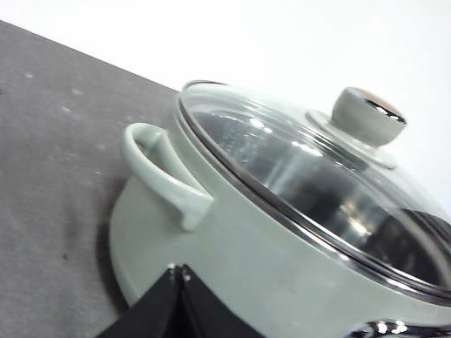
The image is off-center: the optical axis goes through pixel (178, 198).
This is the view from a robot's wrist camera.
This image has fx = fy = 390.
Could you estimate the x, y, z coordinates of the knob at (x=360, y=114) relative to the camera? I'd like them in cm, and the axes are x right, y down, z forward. (11.5, -5.3, 25.1)
